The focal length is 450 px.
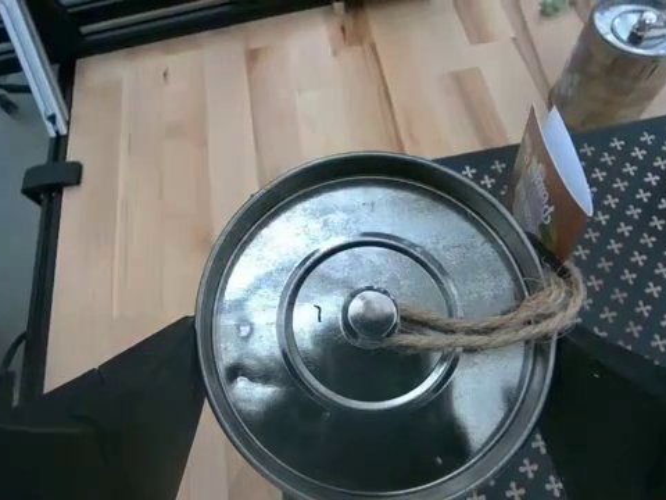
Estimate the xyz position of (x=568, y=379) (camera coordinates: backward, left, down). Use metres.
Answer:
(-0.082, -0.042, 0.023)

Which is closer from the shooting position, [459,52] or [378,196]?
[378,196]

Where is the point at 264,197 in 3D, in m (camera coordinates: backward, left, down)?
(-0.102, 0.016, -0.012)

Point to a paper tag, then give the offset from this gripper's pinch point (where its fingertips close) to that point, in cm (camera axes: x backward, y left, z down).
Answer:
[550, 188], offset (1.1, -4.0, -3.2)

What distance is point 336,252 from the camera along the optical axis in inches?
3.98

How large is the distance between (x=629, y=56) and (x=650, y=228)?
178mm

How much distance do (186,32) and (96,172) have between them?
0.20 metres

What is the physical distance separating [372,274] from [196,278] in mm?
313

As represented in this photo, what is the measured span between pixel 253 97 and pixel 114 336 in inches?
10.52

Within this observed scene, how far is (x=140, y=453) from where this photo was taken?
6.9 cm

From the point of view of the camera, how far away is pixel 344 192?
0.11m

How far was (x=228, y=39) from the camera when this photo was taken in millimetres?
499

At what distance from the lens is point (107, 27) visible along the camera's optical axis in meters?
0.51

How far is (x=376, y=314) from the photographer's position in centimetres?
9.3

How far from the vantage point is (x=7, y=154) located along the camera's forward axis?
155.1cm

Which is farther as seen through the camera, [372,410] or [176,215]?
[176,215]

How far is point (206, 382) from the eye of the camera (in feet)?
0.30

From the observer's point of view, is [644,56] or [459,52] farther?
[459,52]

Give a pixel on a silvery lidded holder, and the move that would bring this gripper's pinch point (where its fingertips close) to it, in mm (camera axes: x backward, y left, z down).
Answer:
[376,320], offset (16, -2, -5)
